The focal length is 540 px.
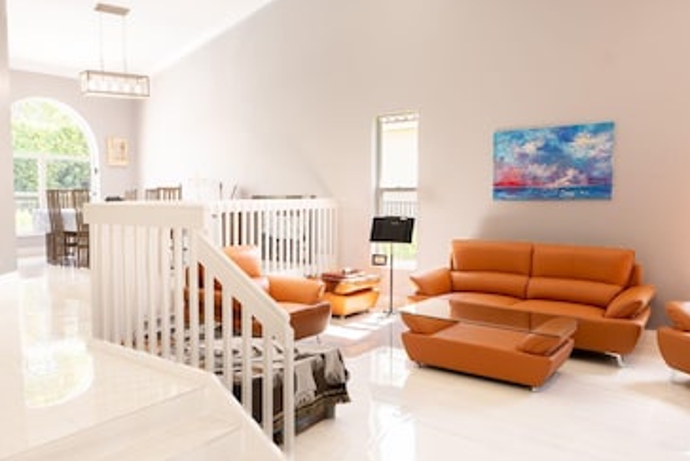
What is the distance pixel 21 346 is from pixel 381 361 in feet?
8.85

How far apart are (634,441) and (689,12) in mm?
3908

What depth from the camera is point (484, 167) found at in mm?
6087

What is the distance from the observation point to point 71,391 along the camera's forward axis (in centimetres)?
259

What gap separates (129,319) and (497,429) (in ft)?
7.54

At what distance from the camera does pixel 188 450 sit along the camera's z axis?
90.4 inches

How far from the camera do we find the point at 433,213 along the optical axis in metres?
6.43

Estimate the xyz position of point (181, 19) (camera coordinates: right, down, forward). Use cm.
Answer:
(-248, -315, 792)

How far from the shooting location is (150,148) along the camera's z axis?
10.2m

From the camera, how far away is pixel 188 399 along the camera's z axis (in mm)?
2600

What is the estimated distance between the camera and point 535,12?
5742 millimetres

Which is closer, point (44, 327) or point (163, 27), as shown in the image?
point (44, 327)

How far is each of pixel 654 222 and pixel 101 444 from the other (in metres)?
5.06

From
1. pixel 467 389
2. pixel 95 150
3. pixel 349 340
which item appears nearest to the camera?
pixel 467 389

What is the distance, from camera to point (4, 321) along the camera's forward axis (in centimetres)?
414

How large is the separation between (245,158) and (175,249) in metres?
5.50

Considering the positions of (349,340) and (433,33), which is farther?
(433,33)

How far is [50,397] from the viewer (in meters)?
2.51

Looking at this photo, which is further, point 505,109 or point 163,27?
point 163,27

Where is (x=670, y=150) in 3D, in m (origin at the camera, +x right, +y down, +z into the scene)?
(2.94, -0.73, 5.20)

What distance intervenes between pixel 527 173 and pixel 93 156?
798 centimetres

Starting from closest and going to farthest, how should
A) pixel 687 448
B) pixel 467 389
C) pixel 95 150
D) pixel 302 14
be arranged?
pixel 687 448 < pixel 467 389 < pixel 302 14 < pixel 95 150

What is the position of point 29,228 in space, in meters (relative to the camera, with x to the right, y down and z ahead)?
(-5.76, -0.04, 9.37)
